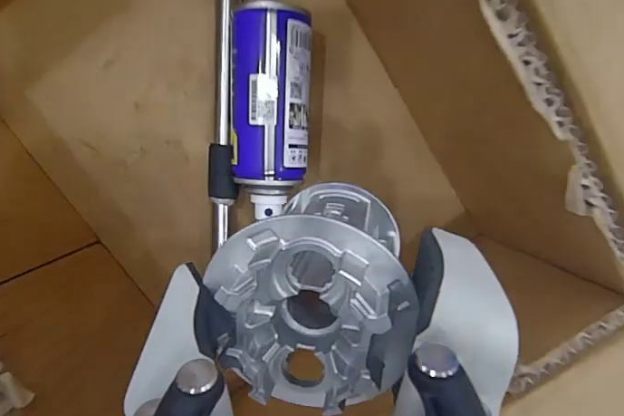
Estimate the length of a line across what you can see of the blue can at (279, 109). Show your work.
Real size ~ 4.2 cm
Edge pixels: (233, 109), (309, 109)
Size in the image = 309 - 233 = 76 px
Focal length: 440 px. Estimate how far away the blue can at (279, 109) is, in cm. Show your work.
Distance from the camera = focal length * real size / size in the image = 440 * 4.2 / 76 = 24.3 cm
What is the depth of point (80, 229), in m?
0.276
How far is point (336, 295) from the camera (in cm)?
9.9
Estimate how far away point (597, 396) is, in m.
0.161
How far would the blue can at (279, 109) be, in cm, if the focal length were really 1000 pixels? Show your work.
Distance from the camera = focal length * real size / size in the image = 1000 * 4.2 / 76 = 55.3 cm
